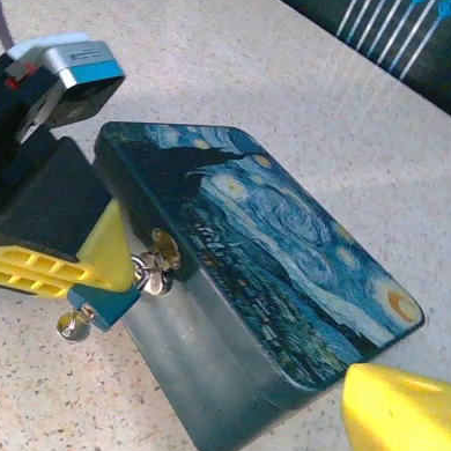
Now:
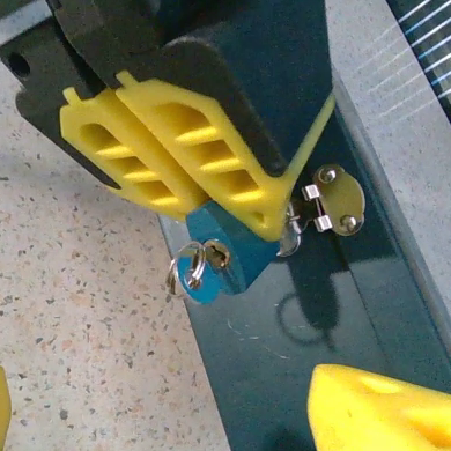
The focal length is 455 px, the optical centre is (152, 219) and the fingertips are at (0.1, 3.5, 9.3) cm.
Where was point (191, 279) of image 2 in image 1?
[69, 332]
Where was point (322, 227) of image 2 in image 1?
[165, 268]
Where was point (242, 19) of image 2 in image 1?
[7, 209]
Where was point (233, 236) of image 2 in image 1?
[96, 298]
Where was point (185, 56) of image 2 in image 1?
out of view
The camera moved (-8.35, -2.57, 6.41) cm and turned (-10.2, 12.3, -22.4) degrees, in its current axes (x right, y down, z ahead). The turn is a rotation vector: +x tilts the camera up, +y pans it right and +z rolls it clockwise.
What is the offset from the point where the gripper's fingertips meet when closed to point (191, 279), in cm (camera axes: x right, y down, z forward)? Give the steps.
Same point in image 1: (69, 332)
Lens distortion: small
Without the rotation = (69, 332) rotated by (10.2, -12.3, 22.4) degrees = (-56, 194)
Disparity in x = -56 − 191 = -247 px
Pixels from centre = -56 − 152 = -208 px
Depth = (focal length × move right − pixels from centre × move ahead) ÷ disparity = (455 × (-8.35) − (-208) × 6.41) ÷ (-247) = (-3799.25 − (-1333.28)) ÷ (-247) = -2465.97 ÷ (-247) = 10.0 cm
Right of the camera = (x − centre x) × depth ÷ focal length = (191 − 152) × 10.0 ÷ 455 = 0.9 cm
Down from the camera = (y − centre y) × depth ÷ focal length = (279 − 219) × 10.0 ÷ 455 = 1.3 cm
Offset = (right, down, depth) − fingertips = (0.9, 1.3, 10.0) − (0.1, 3.5, 9.3) = (0.8, -2.2, 0.7) cm
Between the fingers? no
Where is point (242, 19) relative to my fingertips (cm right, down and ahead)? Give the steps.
Same point in image 1: (7, 209)
Lens distortion: small
Without the rotation = (7, 209) rotated by (10.2, -12.3, 22.4) degrees = (-81, 40)
Disparity in x = -81 − 242 = -323 px
Pixels from centre = -81 − 152 = -233 px
Depth = (focal length × move right − pixels from centre × move ahead) ÷ disparity = (455 × (-8.35) − (-233) × 6.41) ÷ (-323) = (-3799.25 − (-1493.53)) ÷ (-323) = -2305.72 ÷ (-323) = 7.1 cm
Right of the camera = (x − centre x) × depth ÷ focal length = (242 − 152) × 7.1 ÷ 455 = 1.4 cm
Down from the camera = (y − centre y) × depth ÷ focal length = (19 − 219) × 7.1 ÷ 455 = -3.1 cm
Offset = (right, down, depth) − fingertips = (1.4, -3.1, 7.1) − (0.1, 3.5, 9.3) = (1.3, -6.6, -2.2) cm
Between the fingers? no
